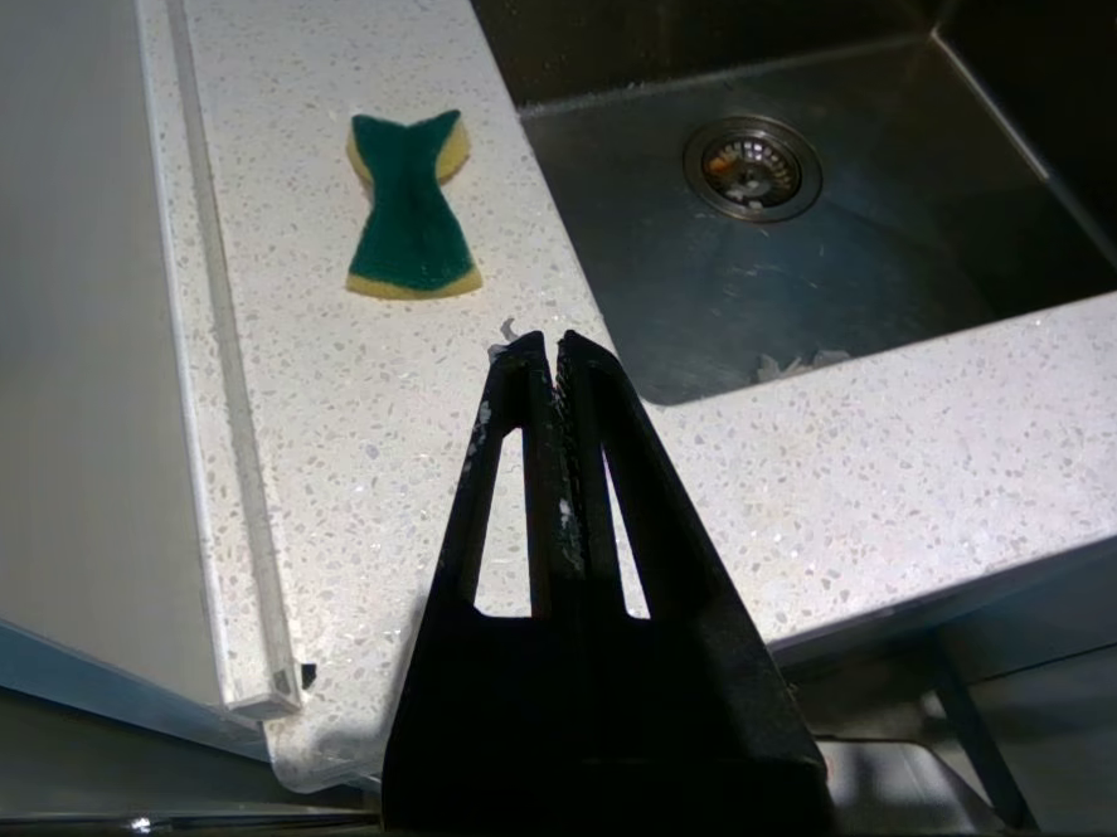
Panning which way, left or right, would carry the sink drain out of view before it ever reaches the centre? left
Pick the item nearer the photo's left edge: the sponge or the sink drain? the sponge
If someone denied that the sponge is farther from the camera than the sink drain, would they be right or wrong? right
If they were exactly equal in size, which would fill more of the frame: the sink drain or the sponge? the sponge
